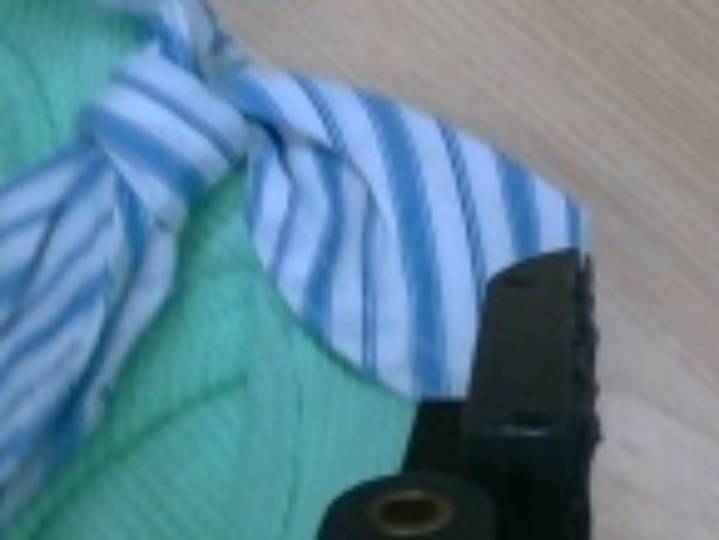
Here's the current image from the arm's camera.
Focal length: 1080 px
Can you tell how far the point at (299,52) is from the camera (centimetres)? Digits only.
19.5
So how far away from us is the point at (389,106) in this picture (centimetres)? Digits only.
16.4
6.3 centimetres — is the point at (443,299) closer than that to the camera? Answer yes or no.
No
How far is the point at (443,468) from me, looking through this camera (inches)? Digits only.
3.3
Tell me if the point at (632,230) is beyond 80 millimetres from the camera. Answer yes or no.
Yes
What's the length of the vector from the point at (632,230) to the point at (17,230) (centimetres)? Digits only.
9.5
